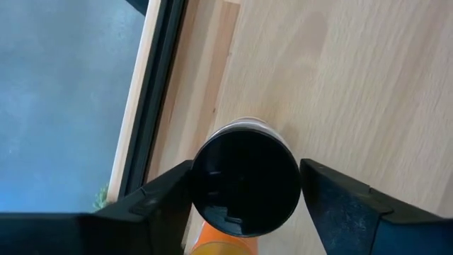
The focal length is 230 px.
Q1. From the tips of the fingers, how far is it to the black-capped jar at [245, 178] (inches)? Number only.
A1. 1.0

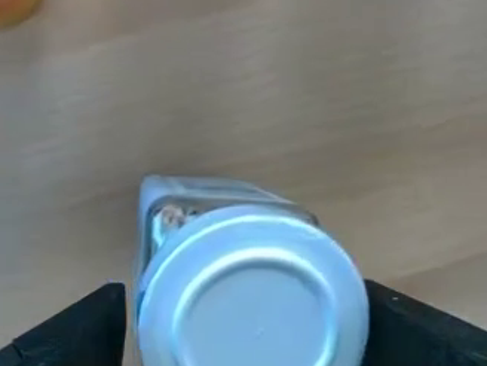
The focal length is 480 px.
Q2. From the tips of the fingers, how far is it to the white-capped jar at [251, 322] (inches)? Number only.
A2. 0.8

